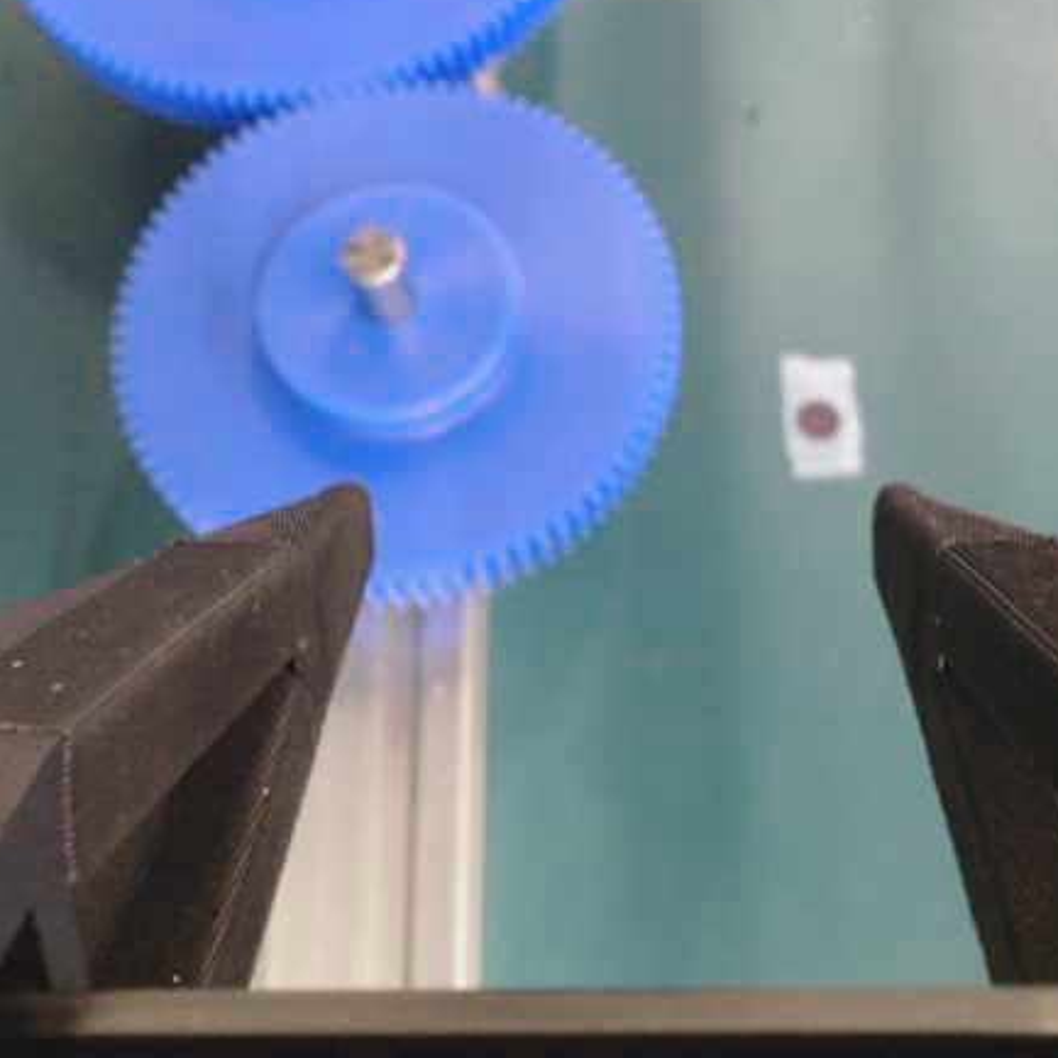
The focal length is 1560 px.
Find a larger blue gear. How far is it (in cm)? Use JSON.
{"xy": [226, 6], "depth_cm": 37.0}
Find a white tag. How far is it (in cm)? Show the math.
Position in the image: (824, 428)
Endpoints: (783, 416), (858, 416)
Apparent span = 858 − 783 = 75 px
Physical span ≈ 1.9 cm
Depth = focal length × physical span ÷ apparent span = 1560 × 1.9 ÷ 75 = 39.5 cm
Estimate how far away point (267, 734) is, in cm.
13.8
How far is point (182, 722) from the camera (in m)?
0.11
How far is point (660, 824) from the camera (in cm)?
34.8
